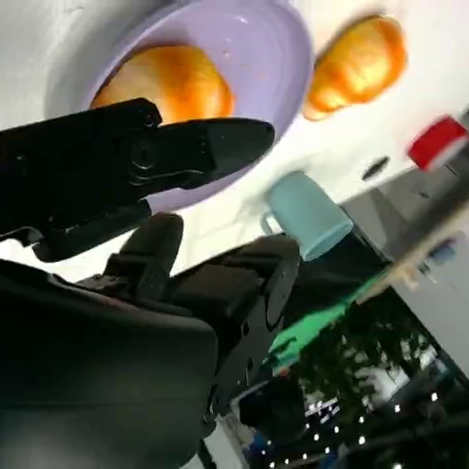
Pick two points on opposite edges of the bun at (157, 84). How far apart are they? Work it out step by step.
Physical span ≈ 7.6 cm
Edge pixels: (99, 90), (223, 78)
Apparent span = √((223 - 99)² + (90 - 78)²) = 125 px
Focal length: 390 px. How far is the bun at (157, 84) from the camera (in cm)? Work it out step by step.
Depth = focal length · physical span / apparent span = 390 · 7.6 / 125 = 23.7 cm
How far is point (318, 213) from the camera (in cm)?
46.4
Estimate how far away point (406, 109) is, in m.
0.54
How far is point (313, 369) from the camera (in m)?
4.26
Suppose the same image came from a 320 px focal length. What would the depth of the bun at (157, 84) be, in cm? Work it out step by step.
Depth = focal length · physical span / apparent span = 320 · 7.6 / 125 = 19.5 cm
